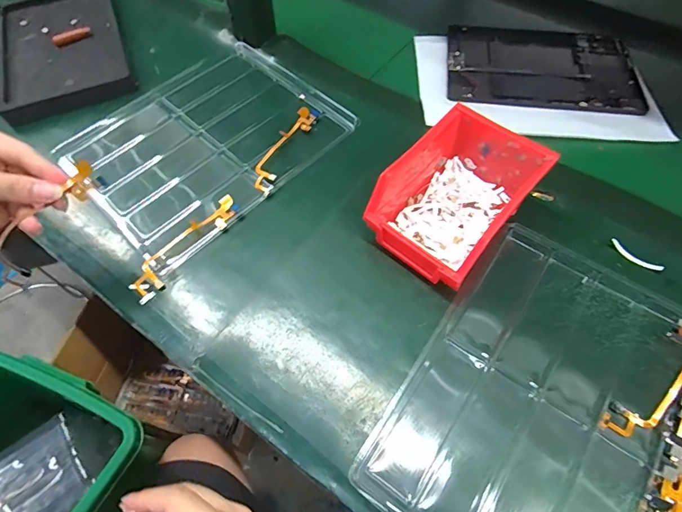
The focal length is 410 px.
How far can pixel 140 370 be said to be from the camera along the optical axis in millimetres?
937

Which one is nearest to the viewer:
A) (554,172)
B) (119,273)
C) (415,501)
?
(415,501)

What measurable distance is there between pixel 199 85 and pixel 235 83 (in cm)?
4.4

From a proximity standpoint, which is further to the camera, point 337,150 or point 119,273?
point 337,150

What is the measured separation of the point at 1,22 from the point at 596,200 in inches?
31.73

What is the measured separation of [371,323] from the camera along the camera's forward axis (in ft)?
1.181

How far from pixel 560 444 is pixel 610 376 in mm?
75

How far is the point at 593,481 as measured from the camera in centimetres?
29.4

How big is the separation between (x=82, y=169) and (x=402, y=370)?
0.999 feet

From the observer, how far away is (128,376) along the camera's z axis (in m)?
0.929

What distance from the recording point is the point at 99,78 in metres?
0.505

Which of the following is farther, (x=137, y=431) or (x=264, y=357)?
(x=137, y=431)

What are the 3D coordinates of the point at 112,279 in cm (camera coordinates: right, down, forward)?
(-21.6, 2.3, 38.9)

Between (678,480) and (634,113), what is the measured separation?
40.9 cm

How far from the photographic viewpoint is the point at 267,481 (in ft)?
3.136

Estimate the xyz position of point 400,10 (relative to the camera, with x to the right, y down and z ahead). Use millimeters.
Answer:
(102, -424, 711)

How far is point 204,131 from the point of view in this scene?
1.579 feet

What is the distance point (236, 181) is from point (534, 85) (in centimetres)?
39.8

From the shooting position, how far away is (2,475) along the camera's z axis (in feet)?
1.533

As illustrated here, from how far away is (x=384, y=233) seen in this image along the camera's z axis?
369 mm

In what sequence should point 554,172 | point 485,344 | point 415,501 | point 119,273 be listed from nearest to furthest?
point 415,501 → point 485,344 → point 119,273 → point 554,172

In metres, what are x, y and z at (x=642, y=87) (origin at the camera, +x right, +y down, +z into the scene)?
(0.378, -0.211, 0.516)

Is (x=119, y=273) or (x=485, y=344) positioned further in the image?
(x=119, y=273)
